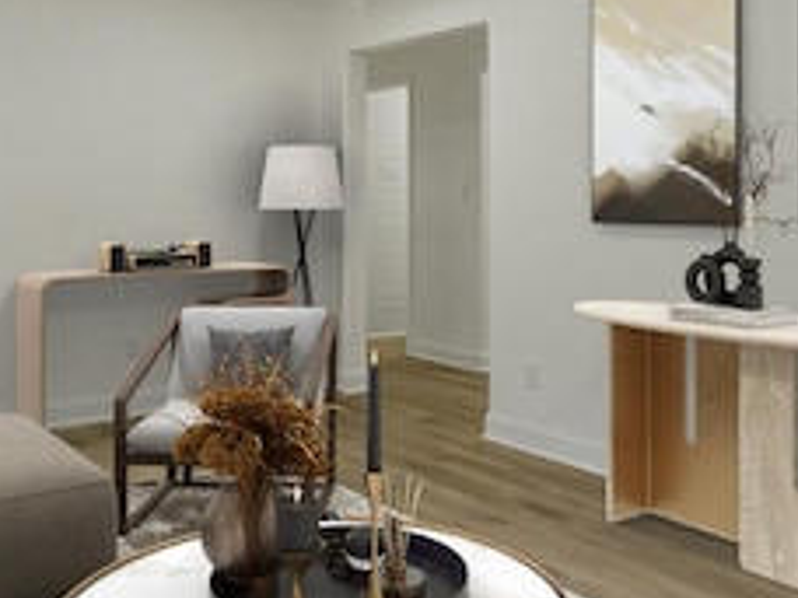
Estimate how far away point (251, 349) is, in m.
3.966
